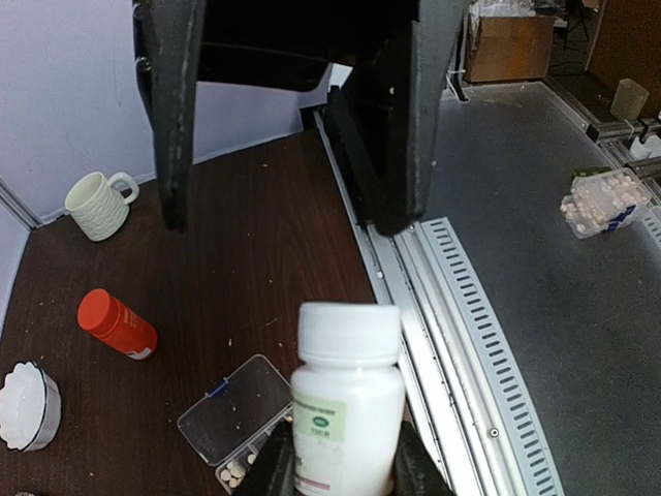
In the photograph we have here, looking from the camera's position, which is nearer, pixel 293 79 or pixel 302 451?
pixel 302 451

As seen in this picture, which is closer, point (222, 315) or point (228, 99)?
point (222, 315)

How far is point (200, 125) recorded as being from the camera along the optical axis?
1.976ft

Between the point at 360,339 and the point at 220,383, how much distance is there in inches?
13.48

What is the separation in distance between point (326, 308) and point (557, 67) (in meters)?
3.011

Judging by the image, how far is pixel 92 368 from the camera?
0.394m

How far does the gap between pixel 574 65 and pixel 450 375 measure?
3024 mm

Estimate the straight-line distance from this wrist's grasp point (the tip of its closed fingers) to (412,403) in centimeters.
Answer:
27.3

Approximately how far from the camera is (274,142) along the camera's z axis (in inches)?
23.71

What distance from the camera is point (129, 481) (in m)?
0.308

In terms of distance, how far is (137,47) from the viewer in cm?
8.6

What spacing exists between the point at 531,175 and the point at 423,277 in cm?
26.8

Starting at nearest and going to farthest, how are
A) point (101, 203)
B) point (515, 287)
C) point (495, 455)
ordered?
point (495, 455), point (515, 287), point (101, 203)

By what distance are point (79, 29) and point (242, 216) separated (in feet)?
1.451

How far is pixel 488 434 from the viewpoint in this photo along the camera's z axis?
306 mm

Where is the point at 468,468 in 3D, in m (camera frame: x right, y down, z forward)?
(0.129, 0.211, 0.291)

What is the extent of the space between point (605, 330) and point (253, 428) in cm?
43.5

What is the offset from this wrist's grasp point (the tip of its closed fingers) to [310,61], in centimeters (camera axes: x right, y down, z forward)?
(-1.3, -12.9, 2.6)

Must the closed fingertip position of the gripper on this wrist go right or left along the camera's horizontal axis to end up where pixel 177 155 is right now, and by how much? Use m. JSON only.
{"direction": "left", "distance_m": 0.033}

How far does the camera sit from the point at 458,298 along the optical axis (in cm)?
39.5

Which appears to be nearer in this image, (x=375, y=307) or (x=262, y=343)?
(x=375, y=307)

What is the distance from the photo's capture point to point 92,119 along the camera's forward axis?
51.3 cm

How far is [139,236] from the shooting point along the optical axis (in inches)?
20.43

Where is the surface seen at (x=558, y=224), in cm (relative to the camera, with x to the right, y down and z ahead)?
(31.4, -4.9, 43.3)

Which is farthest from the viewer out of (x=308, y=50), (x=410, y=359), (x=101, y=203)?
(x=101, y=203)

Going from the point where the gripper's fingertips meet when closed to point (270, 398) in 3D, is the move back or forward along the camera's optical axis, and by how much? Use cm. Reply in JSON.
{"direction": "forward", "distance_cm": 26.4}

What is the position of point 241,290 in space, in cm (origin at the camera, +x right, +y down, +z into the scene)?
(-12.8, 4.2, 43.8)
